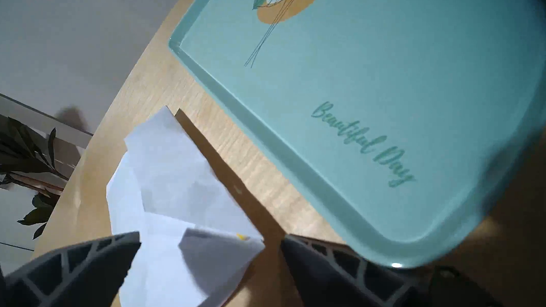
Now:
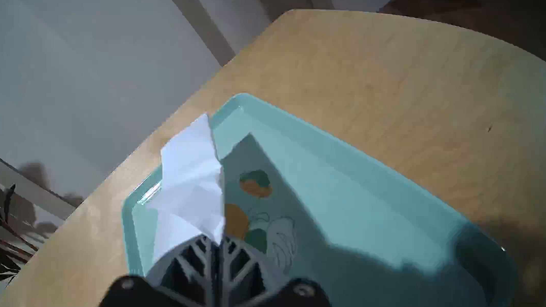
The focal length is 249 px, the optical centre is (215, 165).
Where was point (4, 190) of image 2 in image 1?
[45, 136]
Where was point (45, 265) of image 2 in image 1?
[95, 149]
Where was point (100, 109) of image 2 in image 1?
[122, 38]
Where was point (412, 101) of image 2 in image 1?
out of view
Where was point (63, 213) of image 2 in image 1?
hidden
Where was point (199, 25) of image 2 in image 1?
out of view
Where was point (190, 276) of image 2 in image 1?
on the gripper
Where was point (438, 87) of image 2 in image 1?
out of view
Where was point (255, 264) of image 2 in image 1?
on the gripper
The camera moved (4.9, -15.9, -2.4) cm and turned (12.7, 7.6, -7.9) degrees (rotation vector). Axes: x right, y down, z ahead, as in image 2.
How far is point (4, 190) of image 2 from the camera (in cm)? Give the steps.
In image 1: (45, 136)
Lens distortion: too large to triangulate
Estimated depth ≈ 119.9 cm
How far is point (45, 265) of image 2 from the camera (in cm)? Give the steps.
In image 1: (95, 149)
Lens distortion: too large to triangulate
Estimated depth ≈ 43.4 cm
